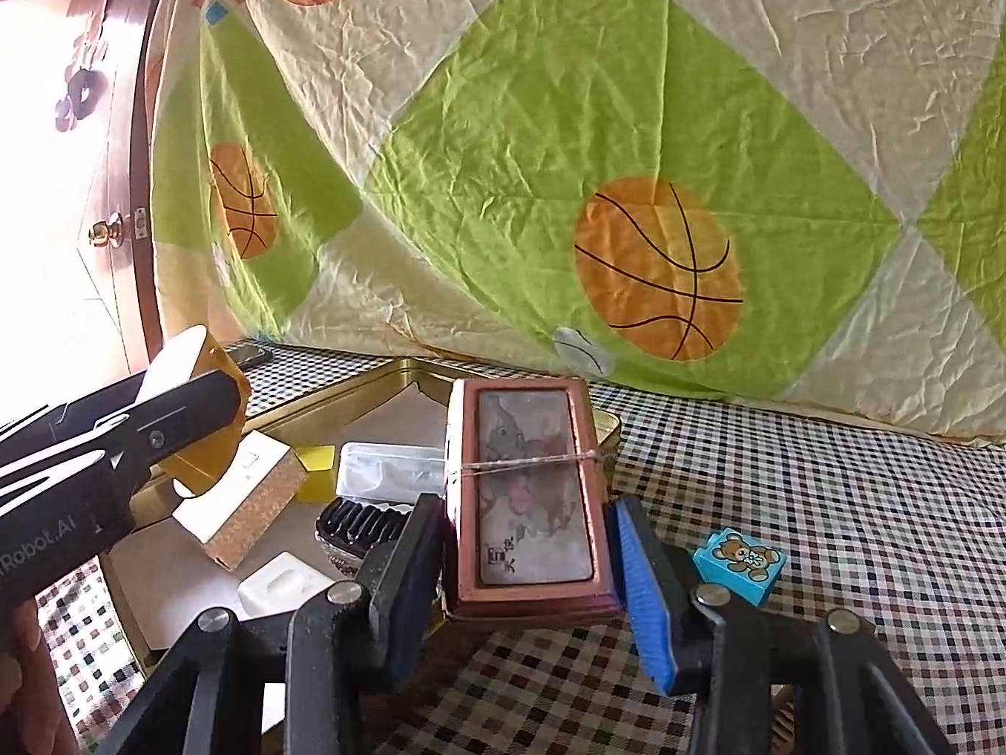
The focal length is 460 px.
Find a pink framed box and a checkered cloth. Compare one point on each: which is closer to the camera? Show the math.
Pink framed box: pixel (526, 548), depth ≈ 10.3 cm
Checkered cloth: pixel (852, 508), depth ≈ 26.5 cm
Depths: 10.3 < 26.5
Closer: pink framed box
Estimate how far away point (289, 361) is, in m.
0.51
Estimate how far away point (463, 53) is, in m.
0.34
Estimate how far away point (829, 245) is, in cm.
31.7
